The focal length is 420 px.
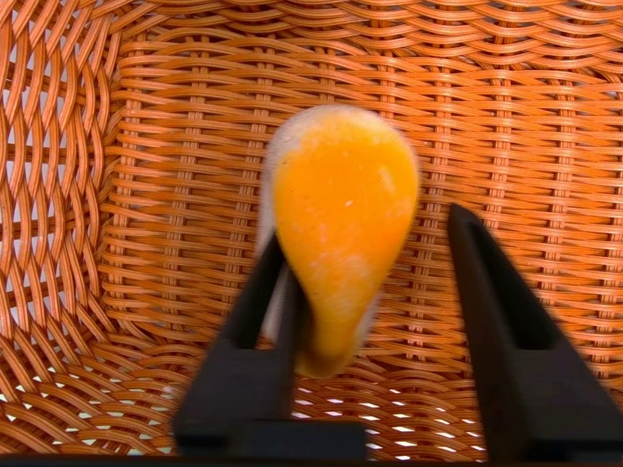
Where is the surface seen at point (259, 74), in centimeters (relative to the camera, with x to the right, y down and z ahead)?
(-2.0, -6.2, 16.5)

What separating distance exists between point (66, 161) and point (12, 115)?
2.3cm

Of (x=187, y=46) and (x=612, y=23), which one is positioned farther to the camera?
(x=187, y=46)

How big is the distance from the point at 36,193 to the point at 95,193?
20 mm

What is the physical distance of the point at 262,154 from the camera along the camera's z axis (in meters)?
0.17

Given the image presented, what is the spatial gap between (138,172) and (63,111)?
0.03m

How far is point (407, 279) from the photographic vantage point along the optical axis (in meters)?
0.16

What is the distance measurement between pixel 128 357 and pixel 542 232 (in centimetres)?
16.5

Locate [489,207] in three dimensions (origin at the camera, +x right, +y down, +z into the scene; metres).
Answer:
(0.068, -0.010, 0.156)

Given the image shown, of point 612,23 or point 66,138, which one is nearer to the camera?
point 612,23

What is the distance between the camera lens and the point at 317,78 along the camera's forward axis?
6.41 inches

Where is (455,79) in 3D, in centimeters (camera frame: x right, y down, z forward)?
(5.4, -5.8, 15.5)

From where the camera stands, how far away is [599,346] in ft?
0.50

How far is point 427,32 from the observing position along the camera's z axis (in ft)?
0.49

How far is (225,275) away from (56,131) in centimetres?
8.1

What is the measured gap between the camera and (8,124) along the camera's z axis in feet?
0.48

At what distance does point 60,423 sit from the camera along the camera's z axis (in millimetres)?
138

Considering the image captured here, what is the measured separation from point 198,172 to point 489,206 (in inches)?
4.48

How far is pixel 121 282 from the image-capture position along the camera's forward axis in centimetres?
17.4

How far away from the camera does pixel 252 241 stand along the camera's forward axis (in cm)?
16.9
